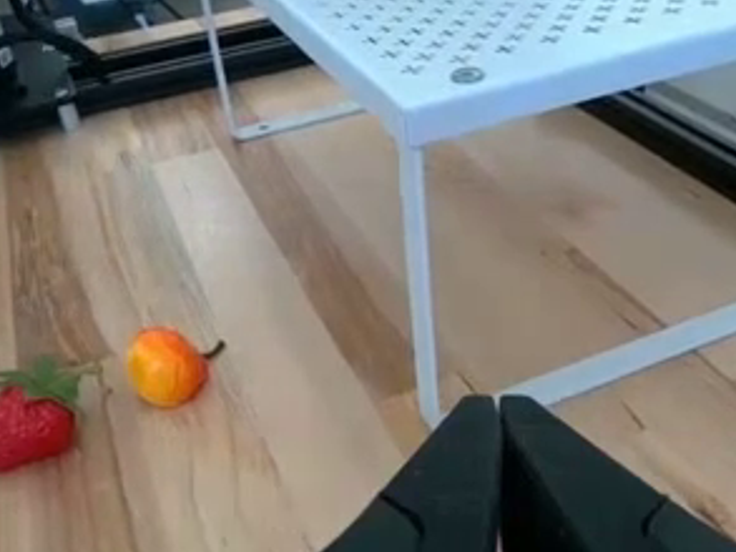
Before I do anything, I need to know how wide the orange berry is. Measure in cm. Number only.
3.3
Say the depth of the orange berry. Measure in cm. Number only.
32.5
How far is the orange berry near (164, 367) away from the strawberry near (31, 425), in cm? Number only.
5.2
